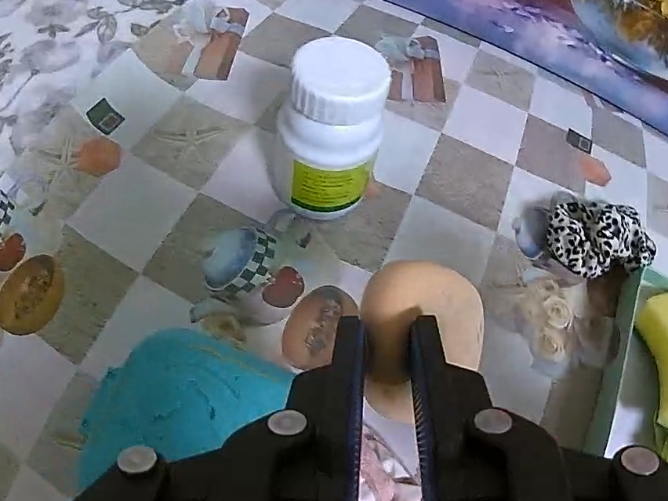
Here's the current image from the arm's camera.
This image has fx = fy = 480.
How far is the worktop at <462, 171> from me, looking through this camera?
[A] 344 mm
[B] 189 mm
[A]
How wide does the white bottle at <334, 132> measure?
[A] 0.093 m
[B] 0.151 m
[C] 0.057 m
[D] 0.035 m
[C]
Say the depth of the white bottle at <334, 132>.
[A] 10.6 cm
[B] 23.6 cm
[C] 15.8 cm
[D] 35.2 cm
[B]
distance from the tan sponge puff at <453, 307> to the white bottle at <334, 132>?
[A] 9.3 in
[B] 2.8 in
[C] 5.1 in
[C]
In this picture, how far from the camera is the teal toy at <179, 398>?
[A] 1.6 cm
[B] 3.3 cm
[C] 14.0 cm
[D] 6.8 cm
[C]
